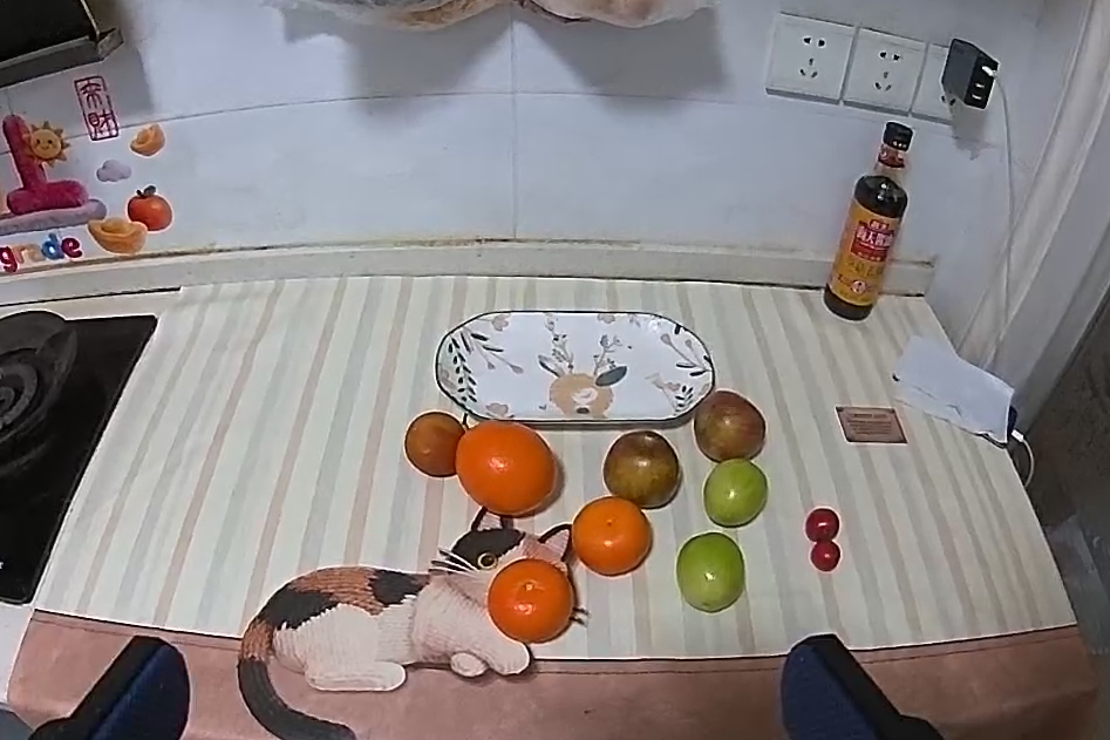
1. If the largest had been mistakenly moved to exactly where the soy sauce bottle @ (x=869, y=226) is, which way would it need to go back in the image, right or left?
left
2. Which way should a wrist camera swing, right or left, to re-center its view from the largest to the soy sauce bottle @ (x=869, y=226)?
right
3. If y coordinates were measured upward from the bottom edge of the photo, which of the largest or the soy sauce bottle @ (x=869, y=226) would have the larger y?
the soy sauce bottle
